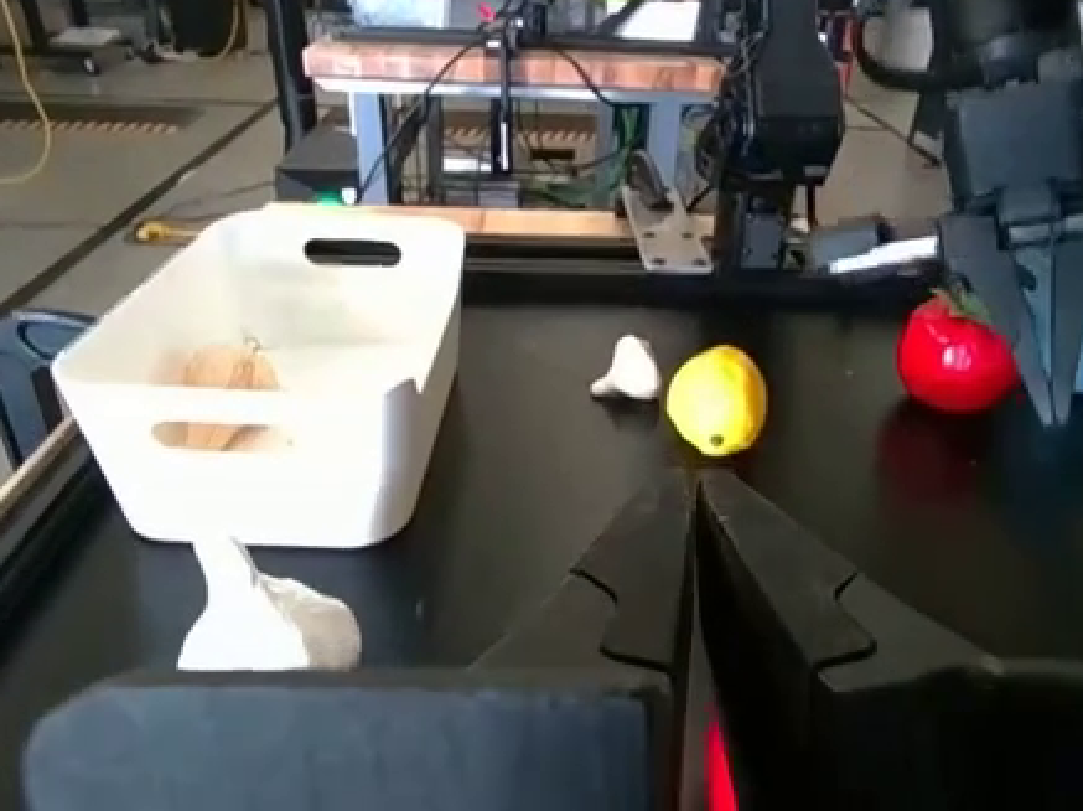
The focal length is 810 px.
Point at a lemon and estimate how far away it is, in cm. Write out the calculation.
Pixel: (714, 403)
Edges: (692, 357), (745, 447)
Apparent span = sqrt((745 - 692)^2 + (447 - 357)^2) = 104 px
Actual span ≈ 5.3 cm
Depth = focal length * actual span / apparent span = 810 * 5.3 / 104 = 41.3 cm
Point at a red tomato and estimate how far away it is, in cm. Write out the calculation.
Pixel: (952, 353)
Edges: (903, 332), (1004, 396)
Apparent span = sqrt((1004 - 903)^2 + (396 - 332)^2) = 120 px
Actual span ≈ 6.5 cm
Depth = focal length * actual span / apparent span = 810 * 6.5 / 120 = 43.9 cm
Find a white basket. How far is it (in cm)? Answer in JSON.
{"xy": [353, 326], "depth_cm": 48.7}
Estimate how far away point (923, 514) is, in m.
0.39
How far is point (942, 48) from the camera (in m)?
0.34
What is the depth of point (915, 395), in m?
0.47
